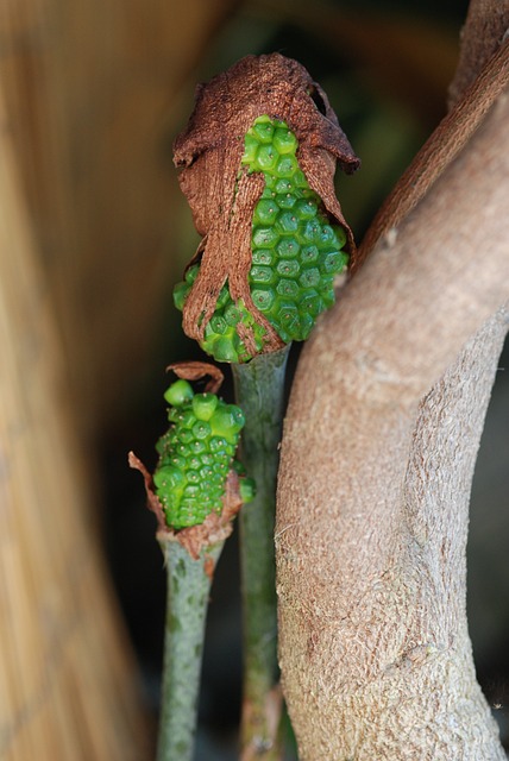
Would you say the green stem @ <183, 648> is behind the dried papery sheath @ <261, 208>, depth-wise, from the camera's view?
yes

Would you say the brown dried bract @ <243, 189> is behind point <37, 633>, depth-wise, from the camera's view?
no

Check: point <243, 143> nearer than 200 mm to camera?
no

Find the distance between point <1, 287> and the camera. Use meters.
0.473

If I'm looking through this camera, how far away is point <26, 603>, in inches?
18.7

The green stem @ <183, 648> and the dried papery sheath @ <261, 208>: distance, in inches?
5.0

